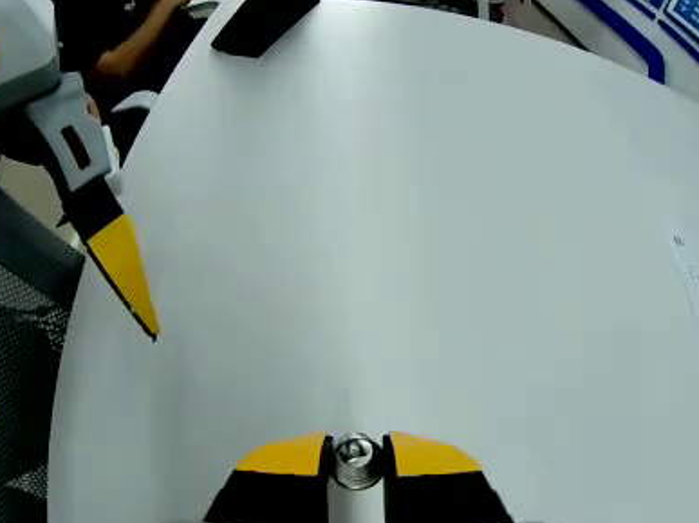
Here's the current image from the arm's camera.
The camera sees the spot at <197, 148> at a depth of 31.0 centimetres.
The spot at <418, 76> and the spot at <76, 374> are 44.1 centimetres apart.
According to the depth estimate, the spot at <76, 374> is 19.8 centimetres from the camera.
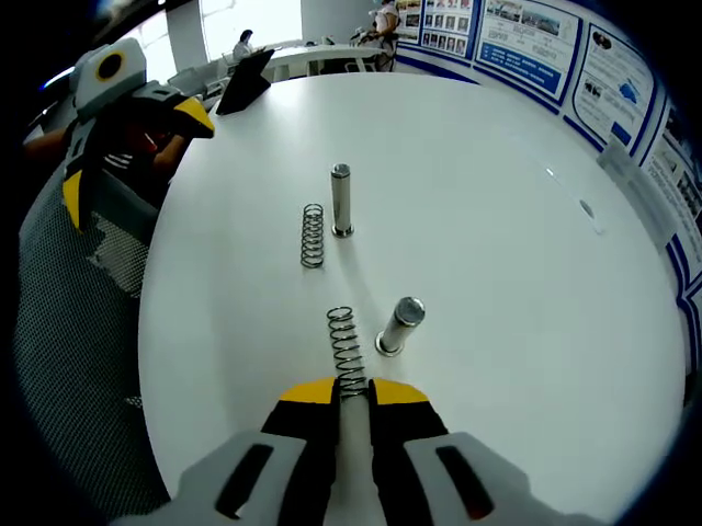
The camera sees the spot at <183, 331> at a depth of 13.0 centimetres.
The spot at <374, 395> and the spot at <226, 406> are 9.2 centimetres apart.
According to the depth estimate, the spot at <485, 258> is 16.4 centimetres from the camera.
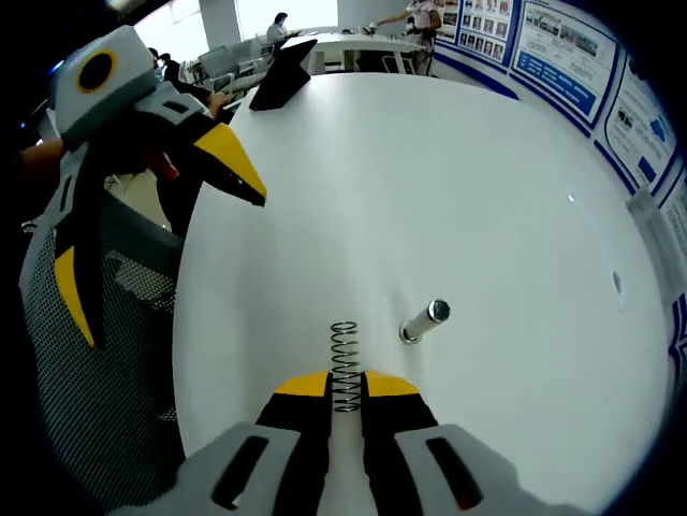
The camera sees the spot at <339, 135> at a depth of 26.4 centimetres.
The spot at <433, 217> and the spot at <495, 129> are 31.8 centimetres apart.
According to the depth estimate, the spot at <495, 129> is 30.8 centimetres from the camera.
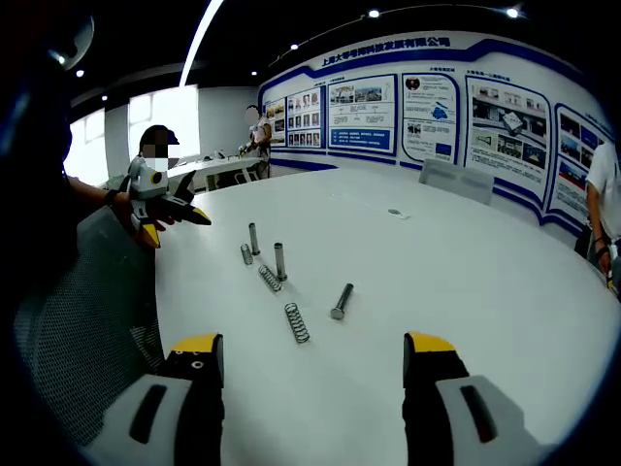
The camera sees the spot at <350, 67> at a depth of 198.5 centimetres.
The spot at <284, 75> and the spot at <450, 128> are 317.6 centimetres apart.
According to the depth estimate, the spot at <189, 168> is 210.2 centimetres from the camera.
